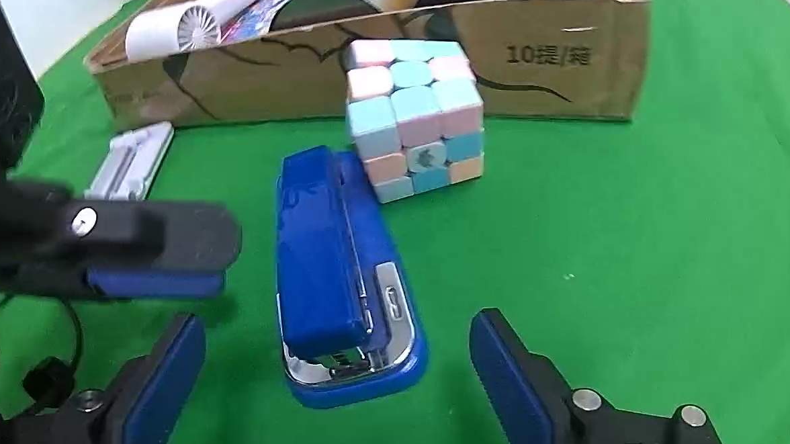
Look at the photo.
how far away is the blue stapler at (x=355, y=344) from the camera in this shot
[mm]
133 millimeters
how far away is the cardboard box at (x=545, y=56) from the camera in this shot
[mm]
187 millimeters
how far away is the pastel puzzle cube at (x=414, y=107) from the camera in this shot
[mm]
180 millimeters
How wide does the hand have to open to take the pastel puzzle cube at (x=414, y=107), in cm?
6.3 centimeters
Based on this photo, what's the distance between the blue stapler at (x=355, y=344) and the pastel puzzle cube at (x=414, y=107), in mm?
106 millimeters
